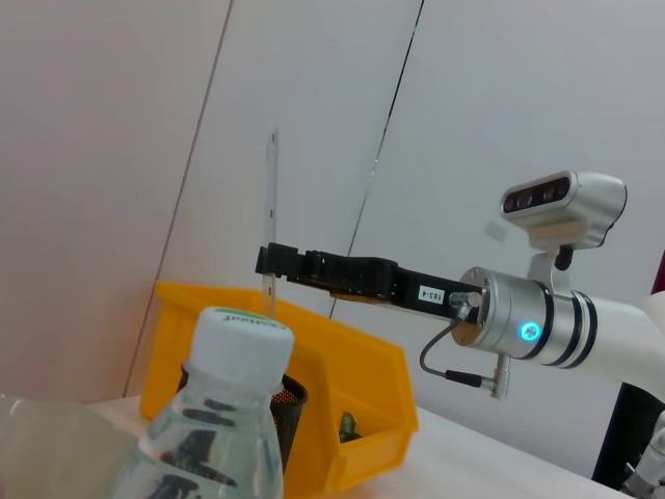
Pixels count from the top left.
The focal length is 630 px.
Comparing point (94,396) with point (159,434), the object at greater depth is point (94,396).
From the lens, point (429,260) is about 92 centimeters away.
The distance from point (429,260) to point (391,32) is 32 centimeters.
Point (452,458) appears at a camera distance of 71 centimeters.
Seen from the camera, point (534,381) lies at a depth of 86 centimeters.
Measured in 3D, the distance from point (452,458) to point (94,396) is 39 centimeters.
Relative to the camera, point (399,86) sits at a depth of 95 centimeters.
